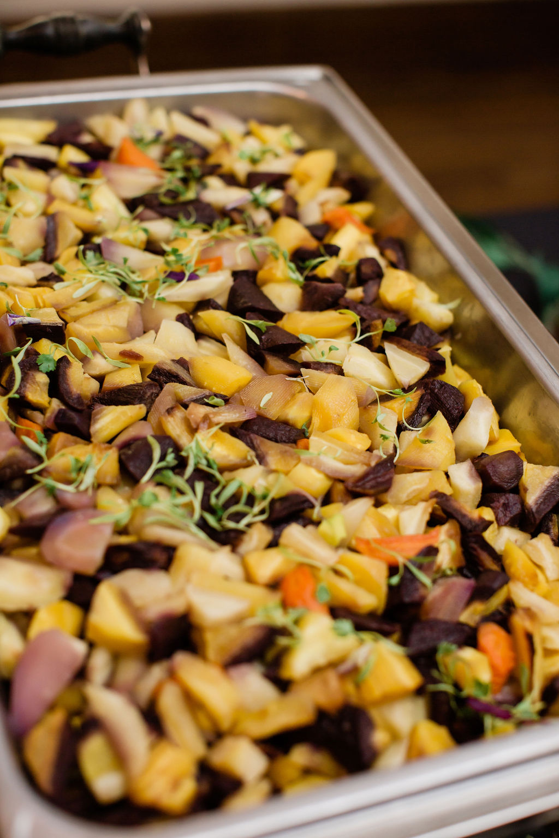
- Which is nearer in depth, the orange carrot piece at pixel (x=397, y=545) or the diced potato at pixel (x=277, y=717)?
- The diced potato
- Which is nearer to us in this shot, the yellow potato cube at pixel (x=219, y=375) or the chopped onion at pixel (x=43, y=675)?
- The chopped onion
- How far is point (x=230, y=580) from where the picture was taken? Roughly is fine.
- Approx. 41 centimeters
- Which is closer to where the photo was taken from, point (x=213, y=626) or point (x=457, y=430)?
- Point (x=213, y=626)
